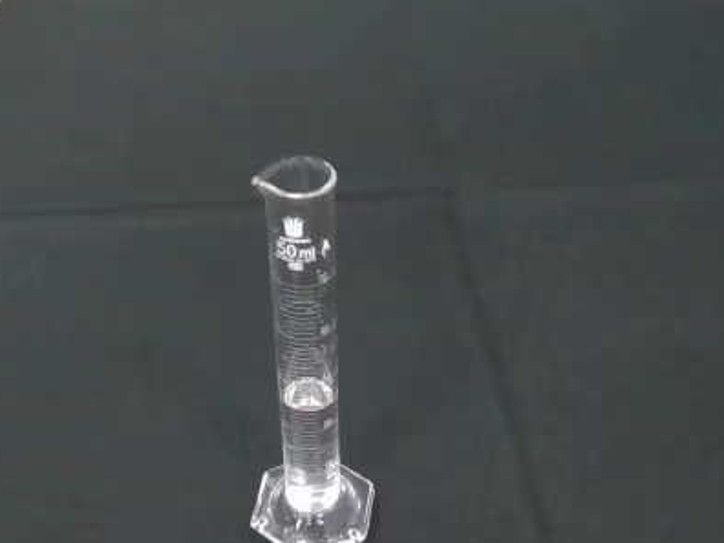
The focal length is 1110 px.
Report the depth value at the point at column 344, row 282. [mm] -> 669 millimeters
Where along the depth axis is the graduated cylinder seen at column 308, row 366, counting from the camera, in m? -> 0.461 meters
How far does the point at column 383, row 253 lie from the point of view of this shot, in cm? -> 69.1 centimeters
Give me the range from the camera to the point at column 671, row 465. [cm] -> 55.9 centimeters
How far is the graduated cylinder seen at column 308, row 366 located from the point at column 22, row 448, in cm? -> 19.1 centimeters
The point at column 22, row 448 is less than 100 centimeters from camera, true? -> yep
